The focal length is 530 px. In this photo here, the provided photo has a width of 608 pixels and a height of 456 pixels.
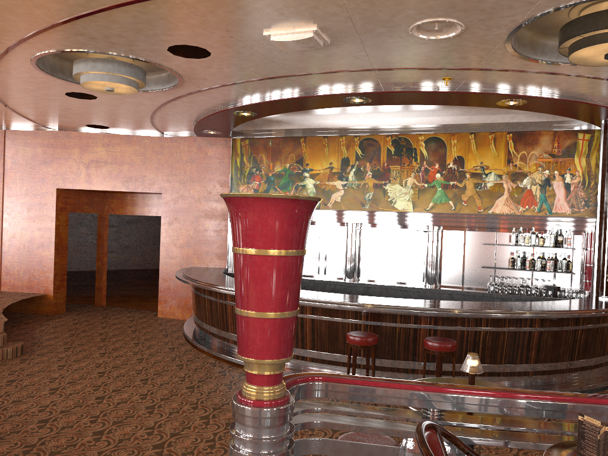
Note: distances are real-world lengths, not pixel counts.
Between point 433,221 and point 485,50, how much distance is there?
4240mm

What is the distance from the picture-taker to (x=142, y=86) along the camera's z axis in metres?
6.35

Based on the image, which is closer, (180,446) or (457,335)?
(180,446)

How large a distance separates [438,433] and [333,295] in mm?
4686

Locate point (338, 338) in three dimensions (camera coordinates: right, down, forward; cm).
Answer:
(42, 125, 636)

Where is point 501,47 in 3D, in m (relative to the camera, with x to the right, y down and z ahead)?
(1.79, -1.70, 4.78)

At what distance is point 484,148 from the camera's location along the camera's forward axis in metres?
8.54

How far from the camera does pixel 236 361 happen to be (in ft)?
23.0

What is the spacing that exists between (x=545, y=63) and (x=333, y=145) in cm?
467

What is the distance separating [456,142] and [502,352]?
3.84m

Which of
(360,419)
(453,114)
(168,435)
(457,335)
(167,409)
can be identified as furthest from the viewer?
(453,114)

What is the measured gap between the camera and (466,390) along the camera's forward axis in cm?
216

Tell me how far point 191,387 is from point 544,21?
5.21m

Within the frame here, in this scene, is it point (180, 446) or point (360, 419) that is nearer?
point (360, 419)

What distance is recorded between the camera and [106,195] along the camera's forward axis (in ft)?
37.5

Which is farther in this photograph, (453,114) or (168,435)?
(453,114)

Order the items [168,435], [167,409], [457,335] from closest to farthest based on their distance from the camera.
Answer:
[168,435] → [167,409] → [457,335]

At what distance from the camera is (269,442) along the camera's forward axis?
1903mm

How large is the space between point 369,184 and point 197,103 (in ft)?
10.9

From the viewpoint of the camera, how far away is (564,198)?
8.13 meters

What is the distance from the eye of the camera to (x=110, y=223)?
20.0m

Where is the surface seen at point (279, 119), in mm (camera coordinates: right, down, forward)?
(-433, -2082, 9475)

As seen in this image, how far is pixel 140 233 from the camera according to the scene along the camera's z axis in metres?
20.8
